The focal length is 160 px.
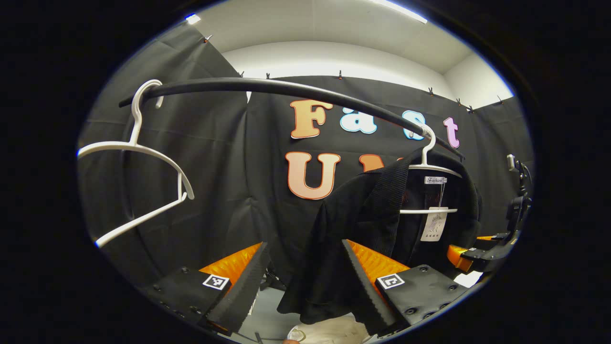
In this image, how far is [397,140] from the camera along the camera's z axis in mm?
877

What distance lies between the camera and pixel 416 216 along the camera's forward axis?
0.248m

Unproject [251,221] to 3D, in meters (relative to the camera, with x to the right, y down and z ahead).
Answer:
(-0.394, 0.394, 1.028)

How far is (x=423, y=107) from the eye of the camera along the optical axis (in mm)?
828

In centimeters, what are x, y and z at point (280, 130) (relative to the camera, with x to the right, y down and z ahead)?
(-18.0, -36.4, 107.4)

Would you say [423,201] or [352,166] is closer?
[423,201]

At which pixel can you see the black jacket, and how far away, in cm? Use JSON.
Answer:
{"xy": [363, 224], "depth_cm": 26.9}

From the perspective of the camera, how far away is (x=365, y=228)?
0.863ft

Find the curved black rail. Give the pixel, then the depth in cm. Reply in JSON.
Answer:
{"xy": [286, 88], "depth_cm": 14.6}

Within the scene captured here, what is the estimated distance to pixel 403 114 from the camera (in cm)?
86.8

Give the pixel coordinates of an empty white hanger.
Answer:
(138, 162)

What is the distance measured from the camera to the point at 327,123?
3.283 feet

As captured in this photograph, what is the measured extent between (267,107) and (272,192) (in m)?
0.774

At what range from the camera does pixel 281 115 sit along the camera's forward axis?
1.081m

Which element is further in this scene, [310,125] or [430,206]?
[310,125]

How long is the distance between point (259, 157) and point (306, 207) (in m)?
0.533

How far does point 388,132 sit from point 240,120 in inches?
43.05

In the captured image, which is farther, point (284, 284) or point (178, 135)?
point (284, 284)

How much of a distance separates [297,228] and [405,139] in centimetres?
104.0

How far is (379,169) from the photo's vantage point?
28.0cm
